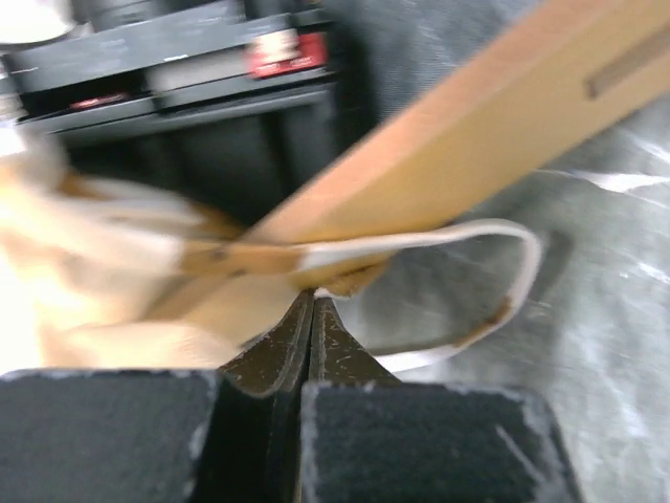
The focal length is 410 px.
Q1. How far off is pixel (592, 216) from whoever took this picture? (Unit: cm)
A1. Around 15.2 centimetres.

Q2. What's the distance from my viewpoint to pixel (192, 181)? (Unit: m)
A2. Around 0.143 metres.

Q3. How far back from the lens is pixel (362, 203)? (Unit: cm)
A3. Around 11.3 centimetres.

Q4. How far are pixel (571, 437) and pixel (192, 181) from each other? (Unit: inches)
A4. Around 6.5 inches.

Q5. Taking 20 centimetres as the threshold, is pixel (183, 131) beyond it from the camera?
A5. No.

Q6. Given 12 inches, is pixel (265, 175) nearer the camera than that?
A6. Yes.

